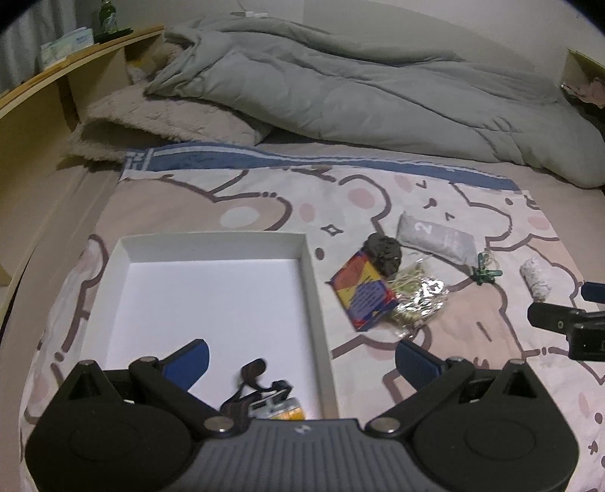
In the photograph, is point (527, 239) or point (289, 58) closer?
point (527, 239)

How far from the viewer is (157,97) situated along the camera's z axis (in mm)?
460

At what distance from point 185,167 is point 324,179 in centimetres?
27.8

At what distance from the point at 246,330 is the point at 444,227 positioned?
35.5 centimetres

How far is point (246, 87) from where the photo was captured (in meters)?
0.50

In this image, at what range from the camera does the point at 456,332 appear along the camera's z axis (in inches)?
13.49

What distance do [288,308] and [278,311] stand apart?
1.4 centimetres

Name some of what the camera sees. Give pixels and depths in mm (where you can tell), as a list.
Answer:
- wooden headboard shelf (57, 76)
- grey duvet (359, 87): 615 mm
- white shallow box (212, 242): 373 mm
- colourful card box (363, 295): 346 mm
- white roll (535, 278): 377 mm
- green clip (484, 271): 393 mm

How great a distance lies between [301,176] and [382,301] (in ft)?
0.98

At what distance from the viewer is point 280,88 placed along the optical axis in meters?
0.54

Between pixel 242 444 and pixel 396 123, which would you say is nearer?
pixel 242 444

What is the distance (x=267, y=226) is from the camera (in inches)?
17.71

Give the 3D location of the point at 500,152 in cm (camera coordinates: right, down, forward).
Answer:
(61.9, -38.6, 65.8)

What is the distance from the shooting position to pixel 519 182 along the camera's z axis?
0.63 m

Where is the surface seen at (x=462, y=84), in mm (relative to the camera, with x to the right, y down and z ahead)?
(540, -649, 674)

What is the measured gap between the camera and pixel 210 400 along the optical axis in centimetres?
27.5

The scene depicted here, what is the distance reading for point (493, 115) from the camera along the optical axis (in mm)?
605

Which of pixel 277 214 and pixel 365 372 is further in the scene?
pixel 277 214
